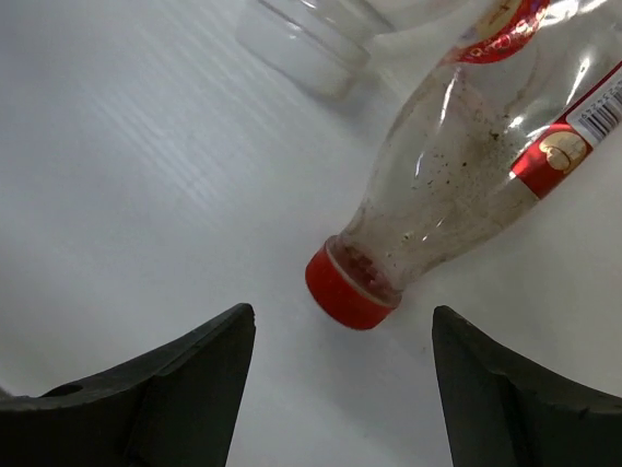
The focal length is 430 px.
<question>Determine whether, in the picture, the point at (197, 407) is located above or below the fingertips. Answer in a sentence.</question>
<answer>The point at (197, 407) appears below the fingertips in the picture.</answer>
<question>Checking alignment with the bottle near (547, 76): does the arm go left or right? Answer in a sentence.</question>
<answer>Aligning the TCP with the bottle near (547, 76) requires a shift to the right.</answer>
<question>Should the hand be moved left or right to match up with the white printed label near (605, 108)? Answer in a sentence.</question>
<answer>To line up with the white printed label near (605, 108), the gripper must shift right.</answer>
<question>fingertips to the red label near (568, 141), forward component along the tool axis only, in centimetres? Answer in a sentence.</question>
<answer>Ignoring sideways offset, the red label near (568, 141) is ahead of the fingertips along the gripper's pointing direction by 3.4 cm.</answer>
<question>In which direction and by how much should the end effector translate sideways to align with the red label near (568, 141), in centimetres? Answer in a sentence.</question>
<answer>Lining my fingers up with the red label near (568, 141) takes a sideways move of 7.2 cm to the right.</answer>
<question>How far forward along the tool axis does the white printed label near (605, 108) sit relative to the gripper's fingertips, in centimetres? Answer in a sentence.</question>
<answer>The white printed label near (605, 108) lies ahead of the gripper tips, along the gripper axis, by 3.7 cm.</answer>
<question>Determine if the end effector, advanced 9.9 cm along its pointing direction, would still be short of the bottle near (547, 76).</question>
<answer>no</answer>
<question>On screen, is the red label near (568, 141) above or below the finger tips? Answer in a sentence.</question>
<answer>The red label near (568, 141) appears above the finger tips in the frame.</answer>
